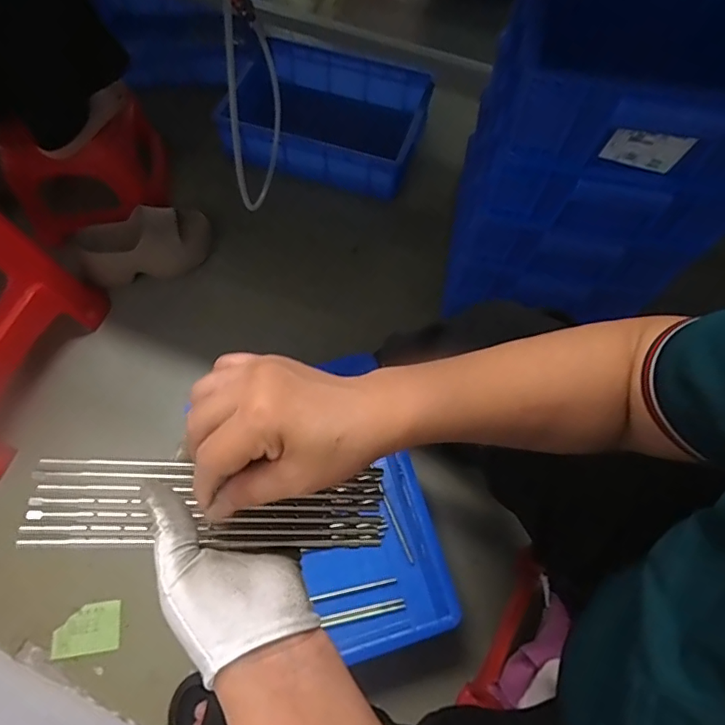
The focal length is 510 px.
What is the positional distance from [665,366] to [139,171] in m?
0.960

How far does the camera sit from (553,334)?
370 millimetres

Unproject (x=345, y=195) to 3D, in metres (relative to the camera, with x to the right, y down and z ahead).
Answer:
(-0.039, -0.364, 1.106)

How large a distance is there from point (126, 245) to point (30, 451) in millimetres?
425

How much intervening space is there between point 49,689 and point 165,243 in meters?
0.689

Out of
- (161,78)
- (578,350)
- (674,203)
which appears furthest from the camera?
(161,78)

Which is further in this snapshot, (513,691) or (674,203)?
(674,203)

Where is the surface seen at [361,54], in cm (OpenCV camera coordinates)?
(-0.3, -70.5, 115.9)

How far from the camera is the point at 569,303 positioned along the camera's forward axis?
2.586ft

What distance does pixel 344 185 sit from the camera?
1095 millimetres

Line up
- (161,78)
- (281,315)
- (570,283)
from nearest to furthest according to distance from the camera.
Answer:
(570,283), (281,315), (161,78)

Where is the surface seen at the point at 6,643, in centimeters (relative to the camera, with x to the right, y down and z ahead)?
(-50.1, 39.3, 71.3)

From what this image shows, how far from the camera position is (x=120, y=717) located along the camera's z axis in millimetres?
687

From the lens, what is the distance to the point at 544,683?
0.518 meters

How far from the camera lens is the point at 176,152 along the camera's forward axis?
1037 mm

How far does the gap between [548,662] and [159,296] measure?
0.846 metres

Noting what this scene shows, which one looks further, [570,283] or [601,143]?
[570,283]

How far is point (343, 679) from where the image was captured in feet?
0.930

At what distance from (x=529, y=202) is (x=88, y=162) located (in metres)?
0.743

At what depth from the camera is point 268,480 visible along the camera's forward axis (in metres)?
0.281

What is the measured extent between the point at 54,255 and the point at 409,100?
0.832 m

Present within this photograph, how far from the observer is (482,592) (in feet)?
2.558

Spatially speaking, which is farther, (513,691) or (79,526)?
(513,691)
